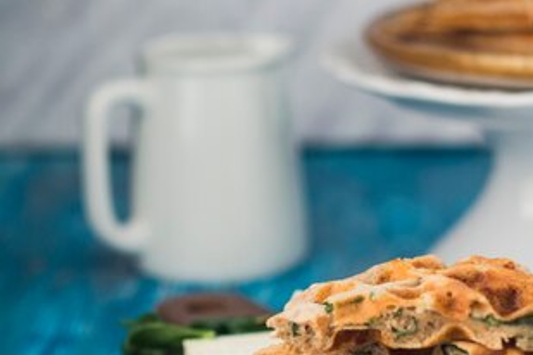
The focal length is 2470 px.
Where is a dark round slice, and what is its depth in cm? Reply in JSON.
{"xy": [207, 307], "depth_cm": 98.3}
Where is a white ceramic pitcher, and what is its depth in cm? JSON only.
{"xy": [202, 159], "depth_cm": 110.2}
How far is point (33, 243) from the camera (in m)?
1.183
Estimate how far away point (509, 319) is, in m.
0.792
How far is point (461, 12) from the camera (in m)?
1.032
